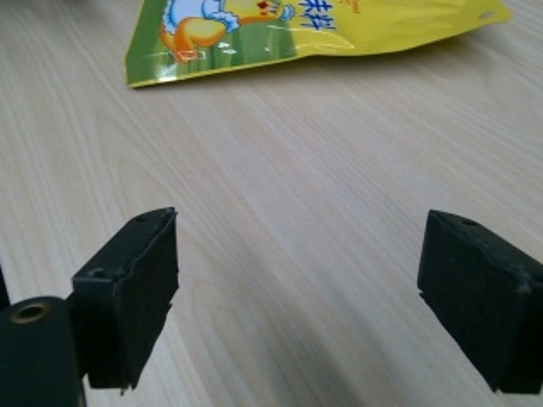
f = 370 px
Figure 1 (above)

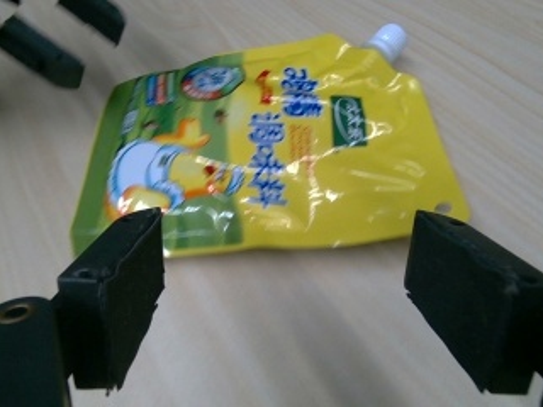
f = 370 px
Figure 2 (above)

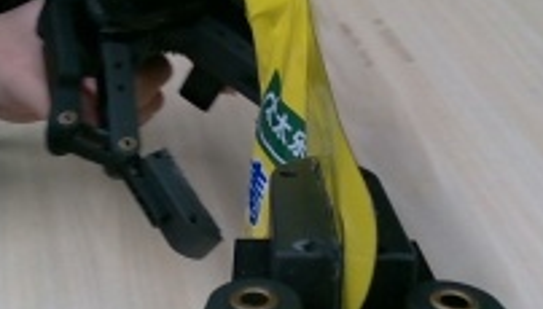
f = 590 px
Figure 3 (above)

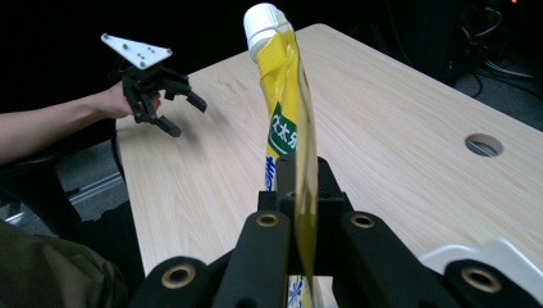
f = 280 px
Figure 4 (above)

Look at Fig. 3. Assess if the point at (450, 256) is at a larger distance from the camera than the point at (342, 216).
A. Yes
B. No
A
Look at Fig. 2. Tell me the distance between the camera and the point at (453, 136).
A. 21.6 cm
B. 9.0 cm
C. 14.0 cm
A
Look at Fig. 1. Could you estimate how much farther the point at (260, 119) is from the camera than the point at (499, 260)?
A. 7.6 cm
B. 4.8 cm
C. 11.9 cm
C
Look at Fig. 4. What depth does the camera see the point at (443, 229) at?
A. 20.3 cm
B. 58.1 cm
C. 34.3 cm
C
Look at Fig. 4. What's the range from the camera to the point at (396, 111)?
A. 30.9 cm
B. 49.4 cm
B
